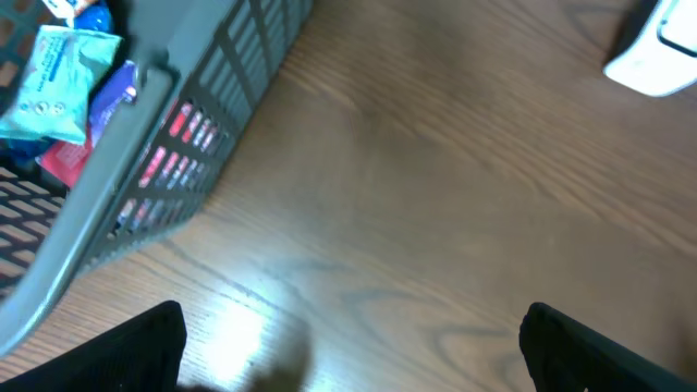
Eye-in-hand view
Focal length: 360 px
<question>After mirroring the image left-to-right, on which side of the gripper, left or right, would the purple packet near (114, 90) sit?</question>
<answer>Right.</answer>
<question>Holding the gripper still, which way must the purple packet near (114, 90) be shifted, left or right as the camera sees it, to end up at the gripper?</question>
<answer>Right.</answer>
